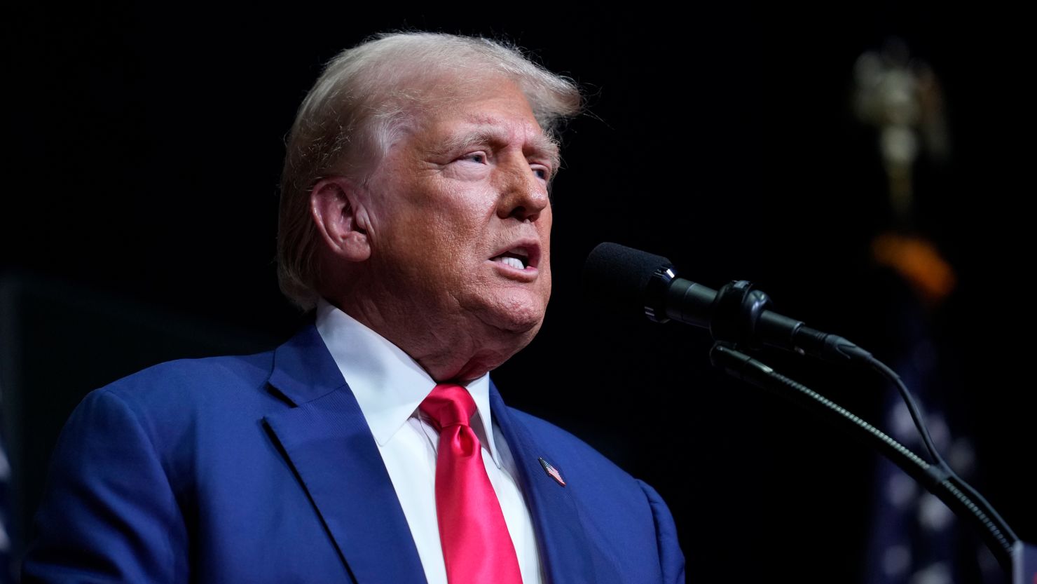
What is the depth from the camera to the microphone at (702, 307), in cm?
636.2
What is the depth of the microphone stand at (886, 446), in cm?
631.9
